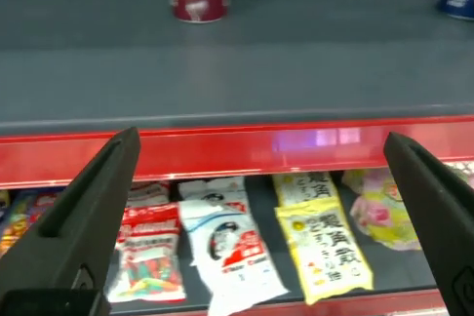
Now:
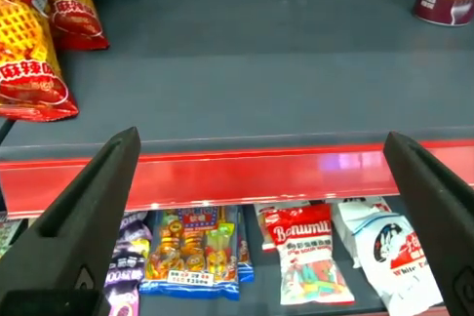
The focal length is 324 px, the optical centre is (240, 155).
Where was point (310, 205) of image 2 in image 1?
[164, 203]
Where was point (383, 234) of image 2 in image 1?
[218, 232]
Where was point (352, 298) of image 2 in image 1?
[184, 296]
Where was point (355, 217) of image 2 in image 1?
[195, 215]
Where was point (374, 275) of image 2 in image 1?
[205, 273]
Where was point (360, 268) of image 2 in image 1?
[195, 266]
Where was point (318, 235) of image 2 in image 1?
[160, 233]
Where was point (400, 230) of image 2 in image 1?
[236, 228]
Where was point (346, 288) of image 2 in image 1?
[180, 286]
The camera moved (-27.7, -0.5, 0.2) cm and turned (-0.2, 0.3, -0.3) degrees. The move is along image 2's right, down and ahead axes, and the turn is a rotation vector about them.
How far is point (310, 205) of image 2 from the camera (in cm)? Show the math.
Match in image 1: (164, 203)
Lens distortion: small
With the camera's turn undone = (164, 203) rotated by (0.2, -0.3, 0.3) degrees = (162, 202)
Parallax in x = 162 - 310 = -148 px
Pixels from centre = 162 - 240 = -78 px
Depth = (focal length * move right - pixels from centre * move ahead) / parallax = (324 * (-27.7) - (-78) * 0.2) / (-148) = (-8974.8 - (-15.6)) / (-148) = -8959.2 / (-148) = 60.5 cm
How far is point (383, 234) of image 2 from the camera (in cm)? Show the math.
Match in image 1: (218, 232)
Lens distortion: small
With the camera's turn undone = (218, 232) rotated by (0.2, -0.3, 0.3) degrees = (216, 231)
Parallax in x = 216 - 383 = -167 px
Pixels from centre = 216 - 240 = -24 px
Depth = (focal length * move right - pixels from centre * move ahead) / parallax = (324 * (-27.7) - (-24) * 0.2) / (-167) = (-8974.8 - (-4.8)) / (-167) = -8970 / (-167) = 53.7 cm
